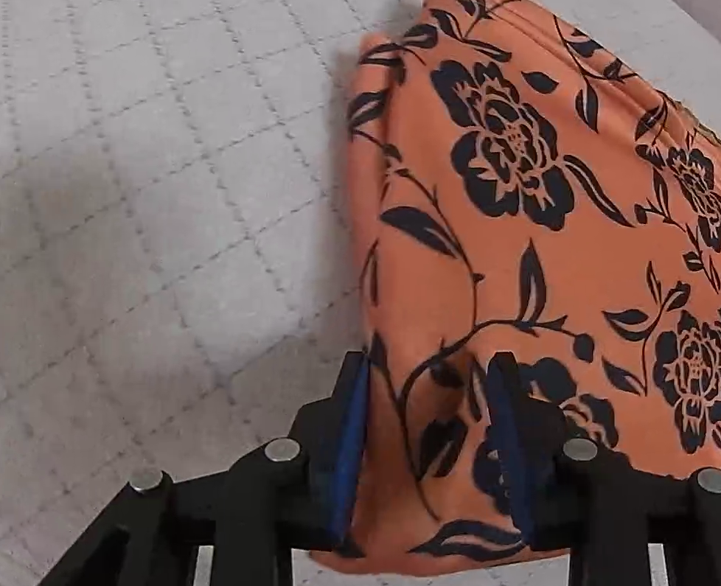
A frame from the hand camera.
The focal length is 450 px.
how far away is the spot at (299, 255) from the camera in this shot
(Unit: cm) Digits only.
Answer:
17.4
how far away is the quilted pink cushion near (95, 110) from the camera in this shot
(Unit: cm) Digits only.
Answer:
16.1
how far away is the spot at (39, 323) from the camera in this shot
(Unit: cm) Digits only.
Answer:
13.6
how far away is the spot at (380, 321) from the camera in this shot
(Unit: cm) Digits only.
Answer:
14.0
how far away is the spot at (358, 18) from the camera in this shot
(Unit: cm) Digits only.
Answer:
21.8
